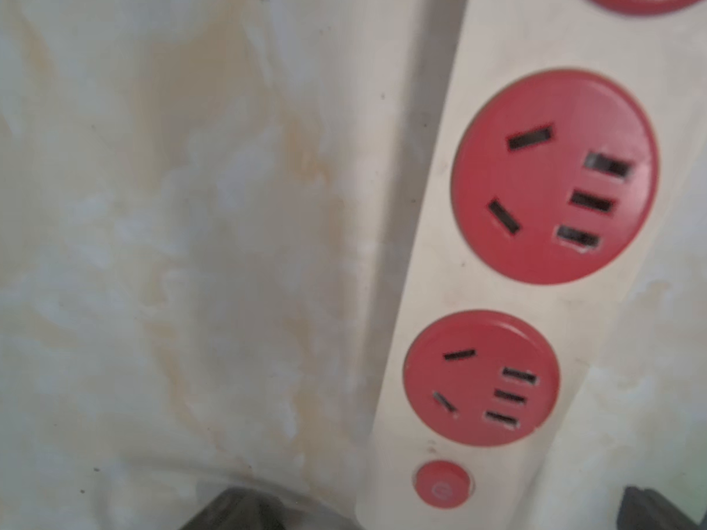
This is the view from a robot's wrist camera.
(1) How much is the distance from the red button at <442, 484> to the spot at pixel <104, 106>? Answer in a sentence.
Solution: A string stretched from the red button at <442, 484> to the spot at pixel <104, 106> would measure 5 in.
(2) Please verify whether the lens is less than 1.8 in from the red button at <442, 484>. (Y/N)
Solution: N
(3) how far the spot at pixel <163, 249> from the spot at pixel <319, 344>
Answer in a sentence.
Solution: In the real scene, the spot at pixel <163, 249> and the spot at pixel <319, 344> are separated by 2 in, point to point.
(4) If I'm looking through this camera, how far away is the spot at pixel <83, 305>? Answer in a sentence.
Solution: Looking through the camera, the spot at pixel <83, 305> is about 6 in away.
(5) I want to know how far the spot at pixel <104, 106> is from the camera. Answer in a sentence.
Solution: The spot at pixel <104, 106> sits 5 in from the camera.
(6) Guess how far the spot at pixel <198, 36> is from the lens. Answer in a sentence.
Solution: The distance between the lens and the spot at pixel <198, 36> is 4 in.
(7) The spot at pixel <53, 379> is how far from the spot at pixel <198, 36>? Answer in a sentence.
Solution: As the crow flies, the spot at pixel <198, 36> to the spot at pixel <53, 379> is 5 in.
